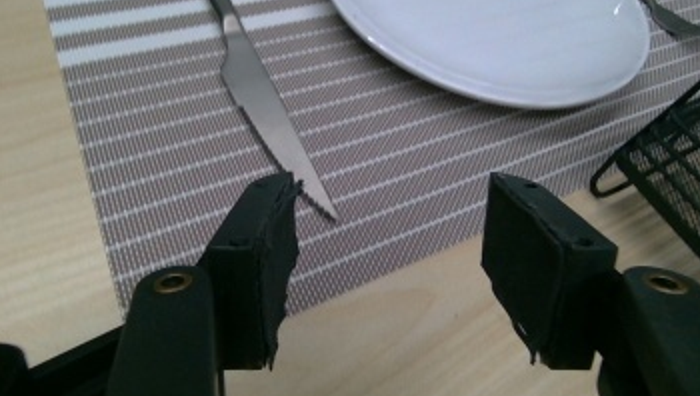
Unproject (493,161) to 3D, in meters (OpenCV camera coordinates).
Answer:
(0.069, -0.018, 0.209)

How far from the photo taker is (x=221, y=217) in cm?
17.6

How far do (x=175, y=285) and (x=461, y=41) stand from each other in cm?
22.1

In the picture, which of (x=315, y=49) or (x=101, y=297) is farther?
(x=315, y=49)

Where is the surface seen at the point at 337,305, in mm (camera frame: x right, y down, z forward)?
(-5, 40, 165)

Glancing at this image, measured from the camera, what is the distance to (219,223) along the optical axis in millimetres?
174

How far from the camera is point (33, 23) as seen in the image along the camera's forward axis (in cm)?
21.7

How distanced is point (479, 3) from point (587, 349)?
244mm

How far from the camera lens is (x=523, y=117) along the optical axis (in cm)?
22.6

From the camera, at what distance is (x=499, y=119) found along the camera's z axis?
8.78 inches

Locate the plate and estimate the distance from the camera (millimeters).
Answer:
[481,15], 259 millimeters

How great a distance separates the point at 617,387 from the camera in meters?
0.067

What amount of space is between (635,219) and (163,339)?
0.709ft

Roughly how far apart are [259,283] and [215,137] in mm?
136

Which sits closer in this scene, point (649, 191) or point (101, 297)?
point (101, 297)

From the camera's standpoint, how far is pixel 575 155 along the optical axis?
0.714 feet

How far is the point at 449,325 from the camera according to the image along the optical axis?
0.167 metres

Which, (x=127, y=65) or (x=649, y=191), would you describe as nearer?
(x=649, y=191)
